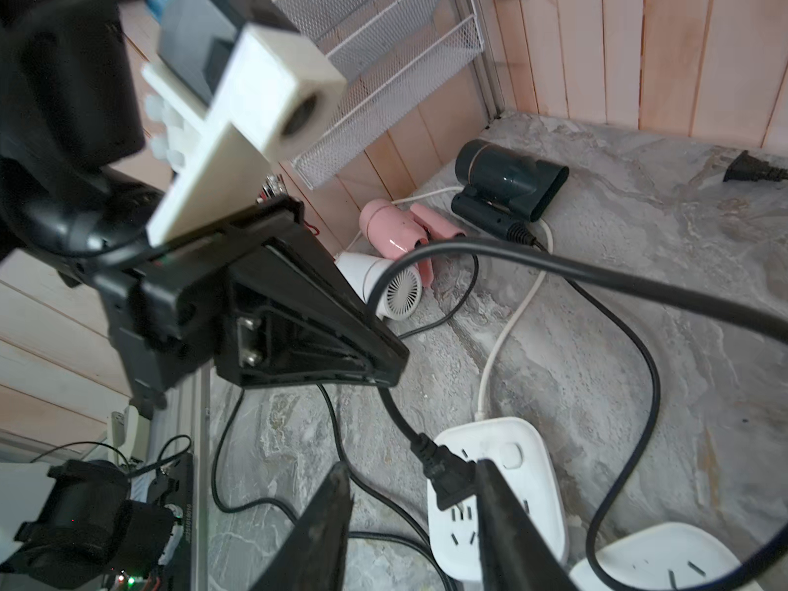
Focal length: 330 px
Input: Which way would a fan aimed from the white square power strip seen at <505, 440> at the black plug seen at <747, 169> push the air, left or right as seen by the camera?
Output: right
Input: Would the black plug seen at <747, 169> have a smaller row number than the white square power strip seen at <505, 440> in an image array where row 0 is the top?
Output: yes
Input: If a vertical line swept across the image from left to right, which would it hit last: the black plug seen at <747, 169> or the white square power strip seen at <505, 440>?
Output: the black plug
